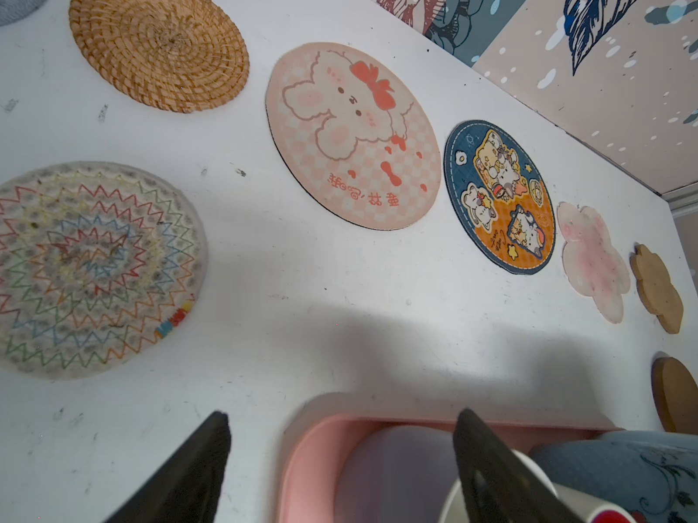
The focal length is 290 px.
- the spot at 672,259 observed depth: 53.8 cm.
- the spot at 392,120 observed depth: 28.8 cm.
- the spot at 217,321 observed depth: 17.3 cm.
